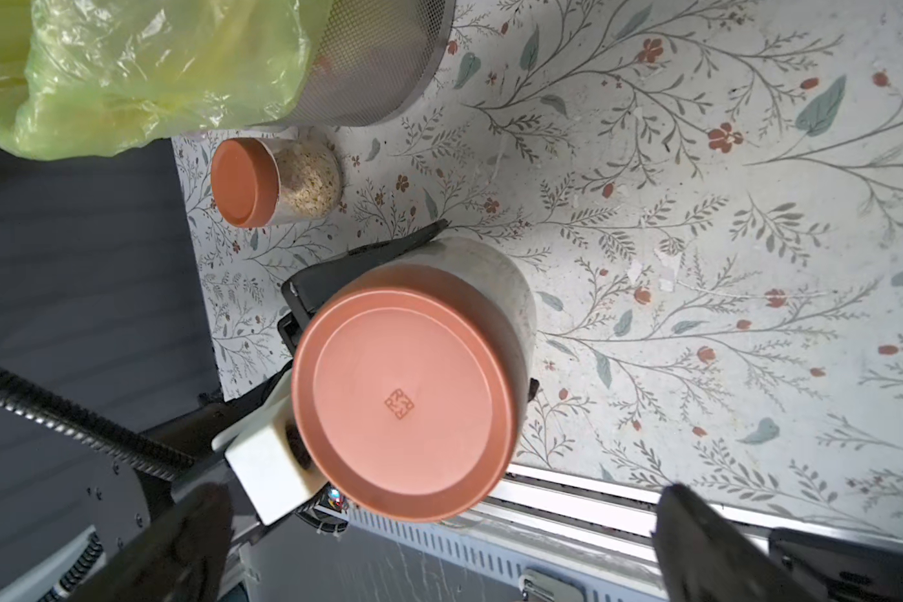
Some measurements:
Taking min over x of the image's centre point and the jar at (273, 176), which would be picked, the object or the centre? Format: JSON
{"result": "the object"}
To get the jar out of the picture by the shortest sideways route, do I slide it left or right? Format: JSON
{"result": "left"}
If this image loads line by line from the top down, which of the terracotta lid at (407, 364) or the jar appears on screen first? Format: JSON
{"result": "the jar"}
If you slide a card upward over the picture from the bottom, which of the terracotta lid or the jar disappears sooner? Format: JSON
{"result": "the terracotta lid"}
